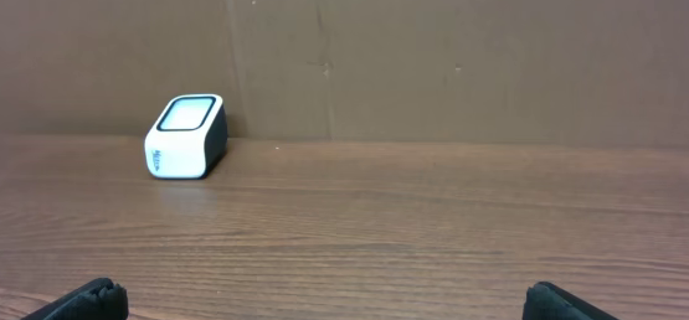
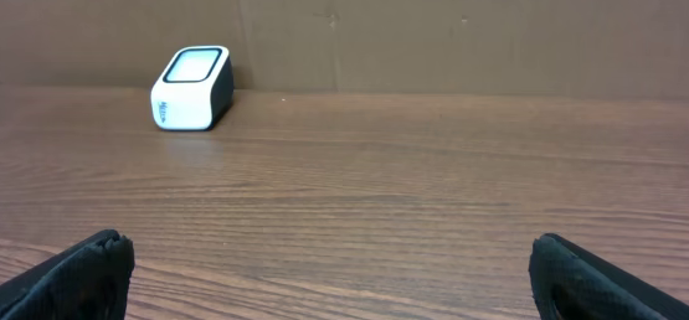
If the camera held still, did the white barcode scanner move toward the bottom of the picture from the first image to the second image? No.
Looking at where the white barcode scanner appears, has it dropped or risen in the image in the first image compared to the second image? Dropped.
